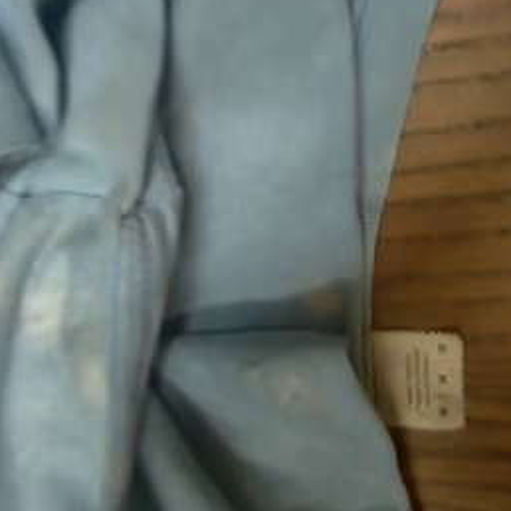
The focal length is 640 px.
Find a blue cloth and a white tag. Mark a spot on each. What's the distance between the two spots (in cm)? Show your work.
Blue cloth: pixel (12, 228), depth ~ 19.8 cm
White tag: pixel (416, 357), depth ~ 17.6 cm
Gap across the image ~ 12.4 cm
Depth gap = 19.8 - 17.6 = 2.2 cm
Distance = sqrt(gap across the image**2 + depth gap**2) = sqrt(12.4**2 + 2.2**2) = 12.6 cm
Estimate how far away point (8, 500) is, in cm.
20.5
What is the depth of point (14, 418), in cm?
20.3
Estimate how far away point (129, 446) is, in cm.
19.2
